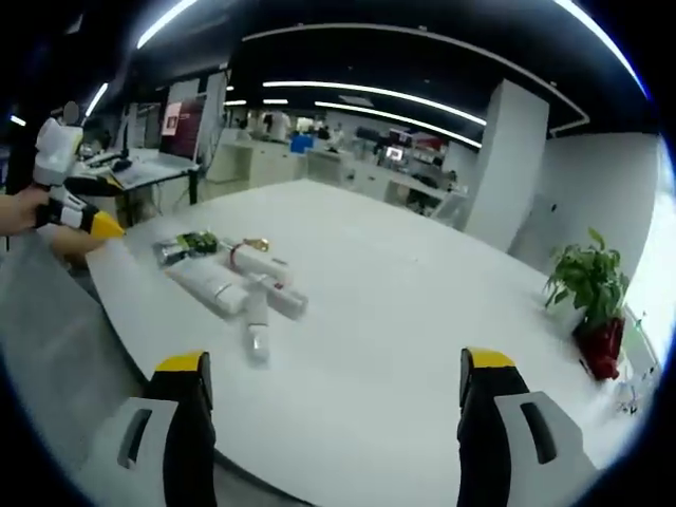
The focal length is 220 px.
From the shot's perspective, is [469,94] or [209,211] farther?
[469,94]

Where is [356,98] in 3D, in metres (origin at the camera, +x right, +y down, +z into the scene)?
(0.563, -3.847, 4.547)

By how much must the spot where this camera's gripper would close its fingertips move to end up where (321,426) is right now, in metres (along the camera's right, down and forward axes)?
(-0.025, 0.135, 0.068)

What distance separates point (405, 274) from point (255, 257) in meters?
0.35

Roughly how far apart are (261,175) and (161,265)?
2.77 metres

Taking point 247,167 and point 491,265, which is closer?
point 491,265

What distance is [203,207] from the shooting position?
25.40 inches

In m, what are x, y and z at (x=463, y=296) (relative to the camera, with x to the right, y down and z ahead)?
(0.328, 0.105, 0.495)

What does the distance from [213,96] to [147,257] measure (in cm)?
52.7

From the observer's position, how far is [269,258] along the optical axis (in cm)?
40.1

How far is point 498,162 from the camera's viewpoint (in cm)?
197.3

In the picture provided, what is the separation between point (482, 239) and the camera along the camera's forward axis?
2.41 m

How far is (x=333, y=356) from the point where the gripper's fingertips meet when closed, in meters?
0.18

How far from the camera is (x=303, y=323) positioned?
0.33 m

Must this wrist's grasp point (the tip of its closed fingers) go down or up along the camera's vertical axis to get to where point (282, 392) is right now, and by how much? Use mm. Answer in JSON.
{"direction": "down", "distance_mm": 108}

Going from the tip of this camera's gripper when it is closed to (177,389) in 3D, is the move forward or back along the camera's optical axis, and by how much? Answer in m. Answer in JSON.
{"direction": "back", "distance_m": 0.066}

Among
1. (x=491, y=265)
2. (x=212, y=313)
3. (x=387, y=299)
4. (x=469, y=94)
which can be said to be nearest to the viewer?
(x=212, y=313)

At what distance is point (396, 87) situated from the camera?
3563 millimetres

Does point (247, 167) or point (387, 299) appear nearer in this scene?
point (387, 299)

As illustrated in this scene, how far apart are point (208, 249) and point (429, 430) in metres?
0.52

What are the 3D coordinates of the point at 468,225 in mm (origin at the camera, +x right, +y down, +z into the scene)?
(1685, -366, 2430)

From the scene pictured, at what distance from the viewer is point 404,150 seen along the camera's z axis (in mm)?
4637

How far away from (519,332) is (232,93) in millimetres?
6290

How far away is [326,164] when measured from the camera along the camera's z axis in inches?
79.68

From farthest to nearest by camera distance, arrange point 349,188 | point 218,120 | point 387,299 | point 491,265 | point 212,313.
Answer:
1. point 349,188
2. point 491,265
3. point 218,120
4. point 387,299
5. point 212,313

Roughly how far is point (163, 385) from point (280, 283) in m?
0.32

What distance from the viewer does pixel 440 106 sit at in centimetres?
363.3
